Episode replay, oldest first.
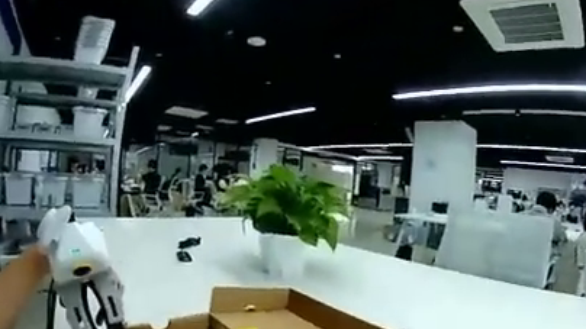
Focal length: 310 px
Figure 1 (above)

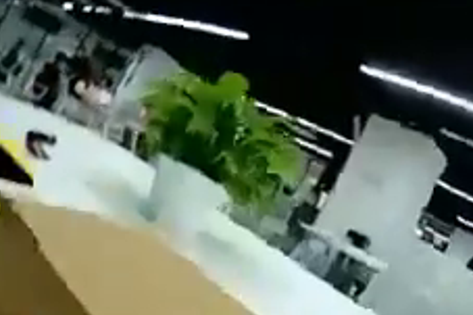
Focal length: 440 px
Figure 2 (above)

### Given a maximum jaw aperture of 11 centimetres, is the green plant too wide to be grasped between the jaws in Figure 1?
Yep

